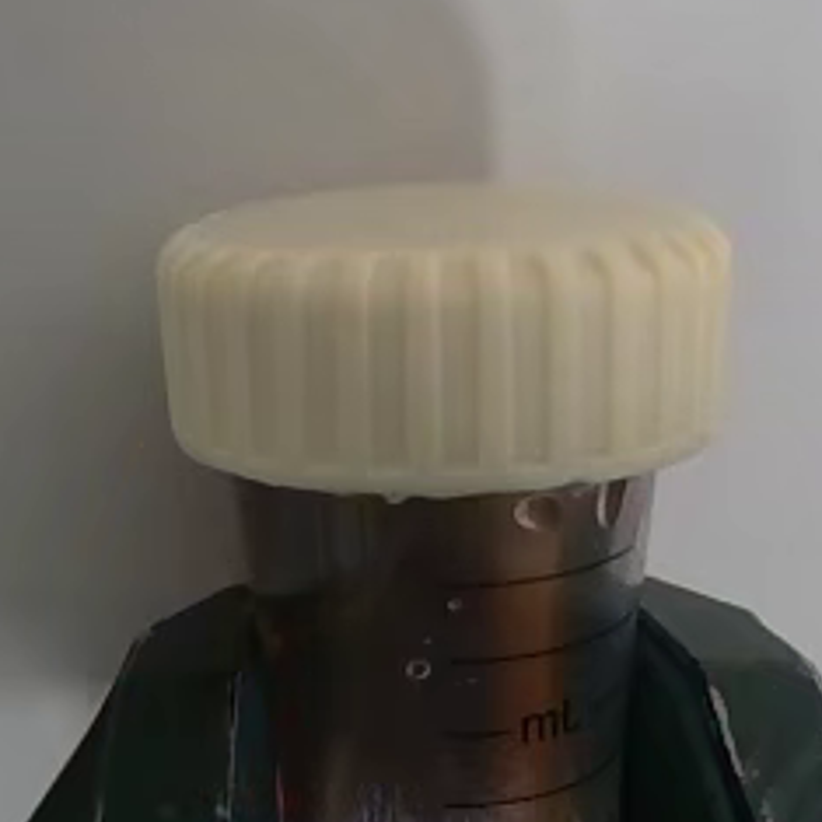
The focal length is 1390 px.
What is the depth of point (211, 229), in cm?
7.9
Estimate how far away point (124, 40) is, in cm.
8.7
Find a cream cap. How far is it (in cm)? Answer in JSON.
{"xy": [449, 341], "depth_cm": 7.0}
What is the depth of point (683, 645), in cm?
8.2
